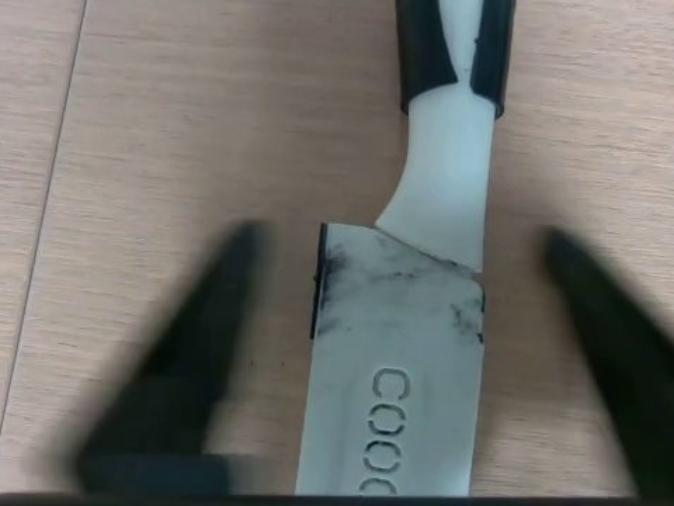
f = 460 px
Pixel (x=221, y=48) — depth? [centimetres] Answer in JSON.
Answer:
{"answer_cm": 16.2}
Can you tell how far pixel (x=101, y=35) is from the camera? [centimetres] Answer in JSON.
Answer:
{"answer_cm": 16.5}
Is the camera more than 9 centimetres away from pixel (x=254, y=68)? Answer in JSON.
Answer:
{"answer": true}
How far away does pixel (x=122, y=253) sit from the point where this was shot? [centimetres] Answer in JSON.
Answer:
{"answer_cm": 15.8}
